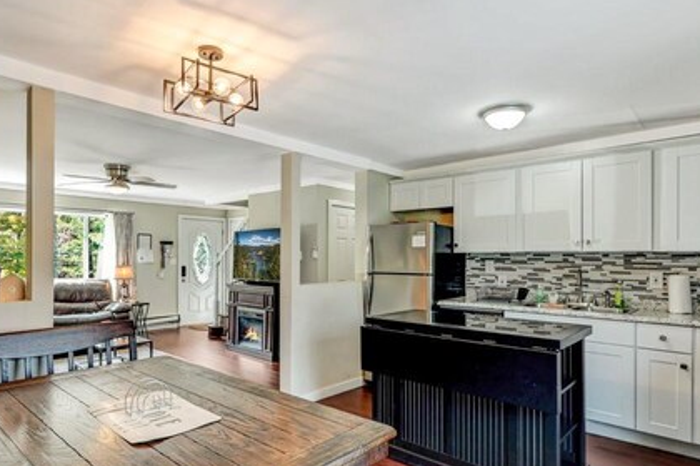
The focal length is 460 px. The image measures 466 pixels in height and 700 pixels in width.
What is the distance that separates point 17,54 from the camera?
7.57 feet

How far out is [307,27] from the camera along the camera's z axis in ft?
6.99

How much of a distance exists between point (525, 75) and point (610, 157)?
1626 millimetres

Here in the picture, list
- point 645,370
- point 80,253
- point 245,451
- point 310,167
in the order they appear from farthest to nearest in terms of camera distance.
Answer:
1. point 80,253
2. point 310,167
3. point 645,370
4. point 245,451

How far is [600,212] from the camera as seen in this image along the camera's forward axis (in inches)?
154

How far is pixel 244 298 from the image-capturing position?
6391 millimetres

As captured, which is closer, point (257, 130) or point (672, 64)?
point (672, 64)

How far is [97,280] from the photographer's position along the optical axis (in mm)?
7057

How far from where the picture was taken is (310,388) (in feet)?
13.6

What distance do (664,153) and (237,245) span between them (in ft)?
17.9

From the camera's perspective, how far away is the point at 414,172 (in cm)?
516

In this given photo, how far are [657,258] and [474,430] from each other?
7.71ft

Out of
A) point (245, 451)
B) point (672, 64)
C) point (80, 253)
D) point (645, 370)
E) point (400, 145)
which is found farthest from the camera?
point (80, 253)

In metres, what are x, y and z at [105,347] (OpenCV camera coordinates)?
(-1.87, 0.88, 3.36)

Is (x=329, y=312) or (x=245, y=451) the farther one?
(x=329, y=312)

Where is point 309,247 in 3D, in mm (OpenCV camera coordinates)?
(-589, 213, 6361)

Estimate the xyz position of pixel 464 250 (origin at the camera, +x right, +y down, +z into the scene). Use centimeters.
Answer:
(111, 19, 463)

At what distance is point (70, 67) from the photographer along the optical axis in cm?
249

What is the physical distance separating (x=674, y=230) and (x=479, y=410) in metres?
2.18

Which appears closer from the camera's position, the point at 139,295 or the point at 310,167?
the point at 310,167

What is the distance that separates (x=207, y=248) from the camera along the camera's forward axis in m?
8.90

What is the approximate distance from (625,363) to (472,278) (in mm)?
1730

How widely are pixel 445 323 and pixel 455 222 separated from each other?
210cm
